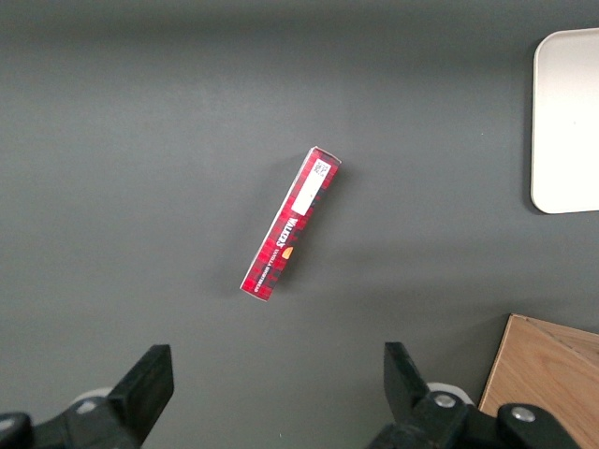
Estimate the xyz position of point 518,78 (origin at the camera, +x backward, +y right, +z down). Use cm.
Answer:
(-53.0, 31.7, -22.3)

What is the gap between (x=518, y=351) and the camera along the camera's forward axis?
53.8cm

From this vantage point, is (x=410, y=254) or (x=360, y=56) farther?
(x=410, y=254)

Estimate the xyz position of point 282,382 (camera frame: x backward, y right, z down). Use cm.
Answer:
(-59.6, -3.3, 25.2)

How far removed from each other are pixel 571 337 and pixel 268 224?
0.47m

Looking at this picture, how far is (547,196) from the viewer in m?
0.56

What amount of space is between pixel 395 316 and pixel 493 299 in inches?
6.30

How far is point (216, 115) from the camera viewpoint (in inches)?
20.87

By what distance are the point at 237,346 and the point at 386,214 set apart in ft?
1.04

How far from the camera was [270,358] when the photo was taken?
0.59 metres

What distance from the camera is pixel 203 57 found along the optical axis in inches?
20.36

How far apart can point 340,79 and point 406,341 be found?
42.9cm

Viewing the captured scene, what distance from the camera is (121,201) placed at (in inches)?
21.55

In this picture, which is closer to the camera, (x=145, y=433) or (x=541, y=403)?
(x=145, y=433)

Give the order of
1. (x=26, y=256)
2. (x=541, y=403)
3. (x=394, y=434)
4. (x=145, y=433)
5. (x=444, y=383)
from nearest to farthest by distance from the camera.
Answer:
(x=394, y=434), (x=145, y=433), (x=541, y=403), (x=26, y=256), (x=444, y=383)

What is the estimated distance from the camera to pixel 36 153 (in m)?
0.54

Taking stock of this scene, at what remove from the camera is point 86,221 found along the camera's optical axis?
0.55 meters

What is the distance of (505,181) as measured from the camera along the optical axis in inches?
21.77

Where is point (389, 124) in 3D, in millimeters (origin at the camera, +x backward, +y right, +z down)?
(-536, 130, -155)

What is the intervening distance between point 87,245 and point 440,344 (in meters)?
0.58

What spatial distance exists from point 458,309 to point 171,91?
552mm

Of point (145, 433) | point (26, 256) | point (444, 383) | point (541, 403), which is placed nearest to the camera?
point (145, 433)
